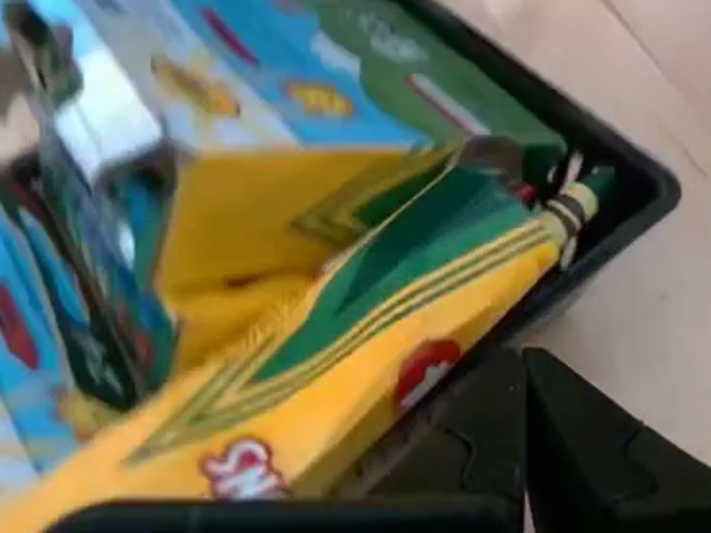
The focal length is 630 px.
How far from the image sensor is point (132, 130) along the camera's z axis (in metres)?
0.098

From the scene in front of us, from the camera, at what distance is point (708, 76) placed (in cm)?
21.7

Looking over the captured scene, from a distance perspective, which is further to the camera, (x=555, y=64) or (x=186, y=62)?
(x=555, y=64)

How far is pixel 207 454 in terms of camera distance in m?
0.088

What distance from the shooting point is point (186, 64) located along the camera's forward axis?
11.1cm

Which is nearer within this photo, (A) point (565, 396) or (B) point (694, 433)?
(A) point (565, 396)

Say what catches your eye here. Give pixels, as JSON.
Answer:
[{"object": "yellow-green crayon box", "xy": [420, 392]}]

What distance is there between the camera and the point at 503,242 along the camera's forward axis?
104mm

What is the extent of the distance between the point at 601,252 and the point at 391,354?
54mm

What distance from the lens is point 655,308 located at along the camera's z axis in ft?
0.564

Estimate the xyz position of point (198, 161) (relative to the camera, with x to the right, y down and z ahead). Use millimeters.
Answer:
(-22, -15, 96)

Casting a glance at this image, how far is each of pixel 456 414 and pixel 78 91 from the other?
7.7 centimetres

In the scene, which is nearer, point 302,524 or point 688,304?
point 302,524

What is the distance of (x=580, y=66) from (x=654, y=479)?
0.674ft

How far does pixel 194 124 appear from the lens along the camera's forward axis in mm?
100

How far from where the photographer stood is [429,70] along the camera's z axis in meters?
0.146

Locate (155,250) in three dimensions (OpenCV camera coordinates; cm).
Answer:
(-3.0, -0.3, 10.4)

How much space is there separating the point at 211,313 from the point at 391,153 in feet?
0.133
